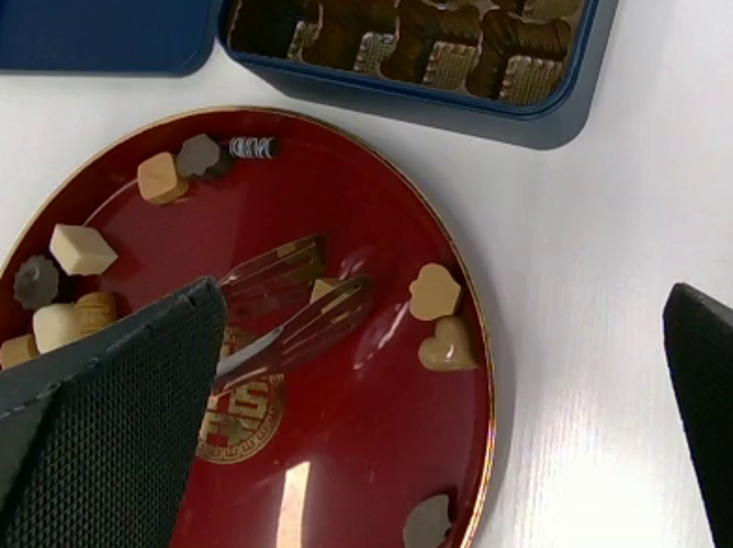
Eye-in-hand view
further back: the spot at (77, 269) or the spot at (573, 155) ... The spot at (77, 269)
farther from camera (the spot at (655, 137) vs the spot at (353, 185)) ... The spot at (353, 185)
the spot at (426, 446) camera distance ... 14.1 inches
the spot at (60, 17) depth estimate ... 19.1 inches
